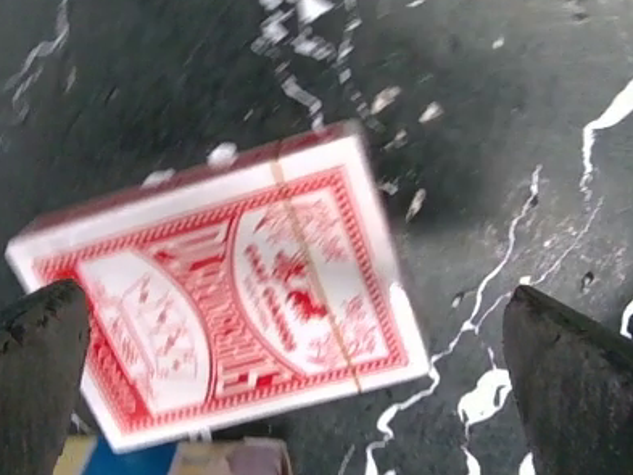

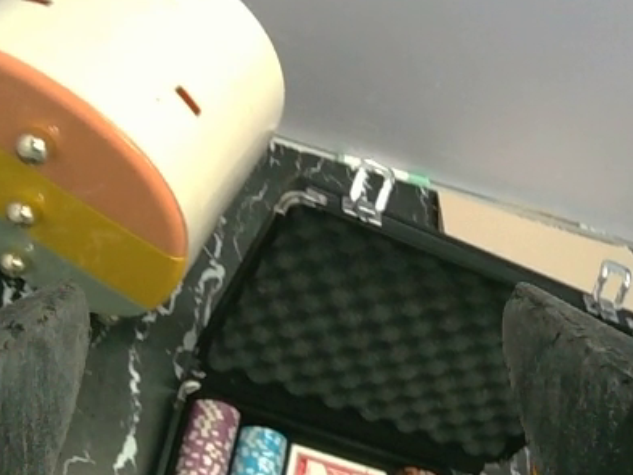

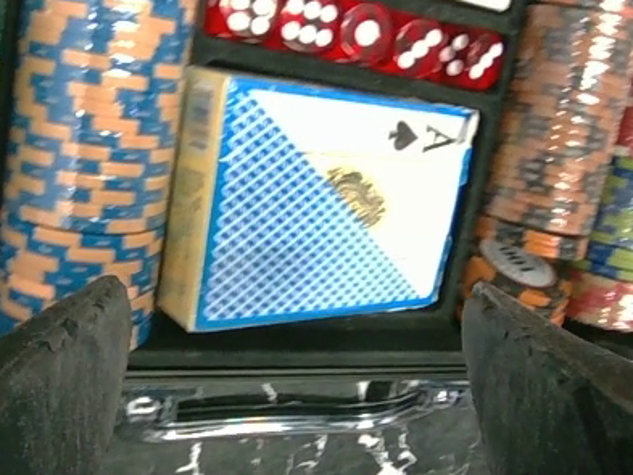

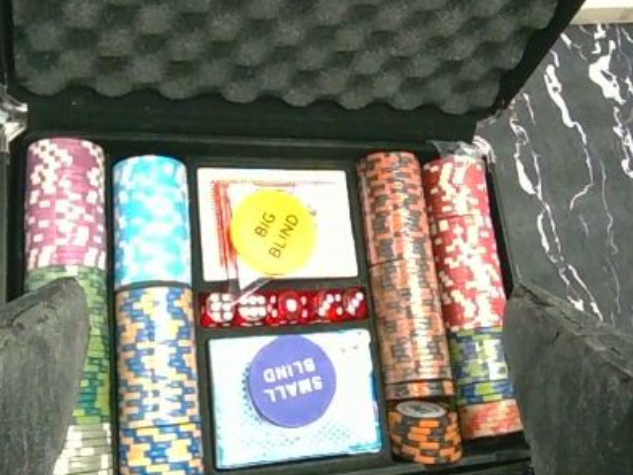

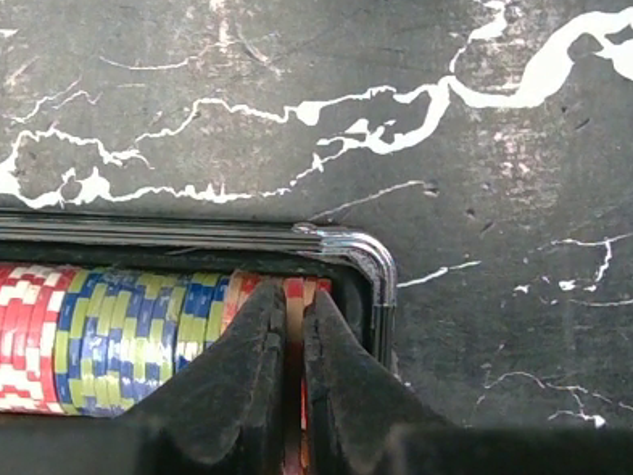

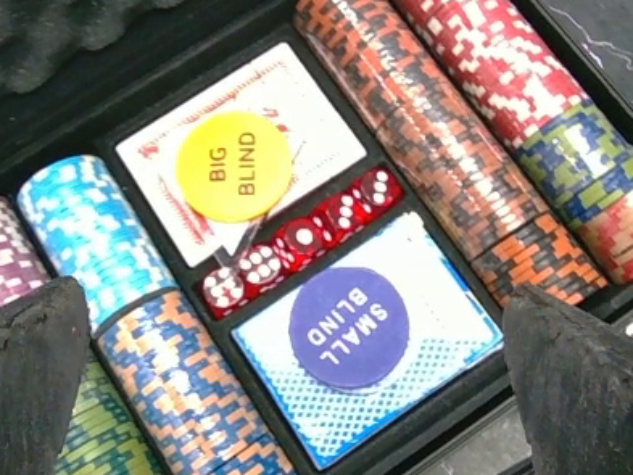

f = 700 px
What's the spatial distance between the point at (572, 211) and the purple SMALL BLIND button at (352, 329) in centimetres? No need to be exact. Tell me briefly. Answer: Roughly 10 centimeters.
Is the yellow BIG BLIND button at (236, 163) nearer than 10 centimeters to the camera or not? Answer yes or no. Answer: no
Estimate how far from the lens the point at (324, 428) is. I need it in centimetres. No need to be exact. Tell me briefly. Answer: 27 centimeters, roughly.
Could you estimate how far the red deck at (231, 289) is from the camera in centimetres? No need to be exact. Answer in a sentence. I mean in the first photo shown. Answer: I'd estimate 17 centimeters.
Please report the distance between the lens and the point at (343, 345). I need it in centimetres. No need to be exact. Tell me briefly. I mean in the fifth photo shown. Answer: About 11 centimeters from the camera.
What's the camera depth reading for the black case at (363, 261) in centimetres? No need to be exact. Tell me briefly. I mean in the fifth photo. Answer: 18 centimeters from the camera.
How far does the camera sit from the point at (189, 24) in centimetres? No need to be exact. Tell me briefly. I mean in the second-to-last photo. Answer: Around 20 centimeters.
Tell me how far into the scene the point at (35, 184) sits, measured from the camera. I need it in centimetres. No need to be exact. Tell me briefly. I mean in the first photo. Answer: 18 centimeters or so.
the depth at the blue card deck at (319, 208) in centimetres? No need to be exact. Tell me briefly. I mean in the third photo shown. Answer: 19 centimeters or so.
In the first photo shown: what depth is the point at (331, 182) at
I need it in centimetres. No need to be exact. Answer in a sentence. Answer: That's 16 centimeters.
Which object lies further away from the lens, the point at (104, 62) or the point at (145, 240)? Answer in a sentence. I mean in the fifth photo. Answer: That's the point at (104, 62).
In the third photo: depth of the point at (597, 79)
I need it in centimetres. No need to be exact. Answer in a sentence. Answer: The camera is 21 centimeters from the point at (597, 79).
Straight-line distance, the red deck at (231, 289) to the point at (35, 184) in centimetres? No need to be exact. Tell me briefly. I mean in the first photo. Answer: Approximately 6 centimeters.
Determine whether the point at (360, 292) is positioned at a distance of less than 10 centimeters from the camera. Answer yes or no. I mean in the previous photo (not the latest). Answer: no
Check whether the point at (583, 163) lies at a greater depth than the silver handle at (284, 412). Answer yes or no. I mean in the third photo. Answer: no
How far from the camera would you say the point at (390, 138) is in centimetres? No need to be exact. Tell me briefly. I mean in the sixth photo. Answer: 29 centimeters, roughly.
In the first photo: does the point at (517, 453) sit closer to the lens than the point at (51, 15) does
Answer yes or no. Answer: no
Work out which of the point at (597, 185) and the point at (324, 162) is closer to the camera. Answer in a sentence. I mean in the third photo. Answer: The point at (324, 162) is closer.
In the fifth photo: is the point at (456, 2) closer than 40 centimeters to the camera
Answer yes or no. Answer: yes
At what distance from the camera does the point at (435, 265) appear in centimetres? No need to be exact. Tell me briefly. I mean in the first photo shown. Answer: Approximately 19 centimeters.
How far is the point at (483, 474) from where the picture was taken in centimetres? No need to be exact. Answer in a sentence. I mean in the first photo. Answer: It's roughly 21 centimeters from the lens.
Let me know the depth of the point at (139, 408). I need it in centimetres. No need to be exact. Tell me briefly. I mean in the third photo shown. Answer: 22 centimeters, roughly.
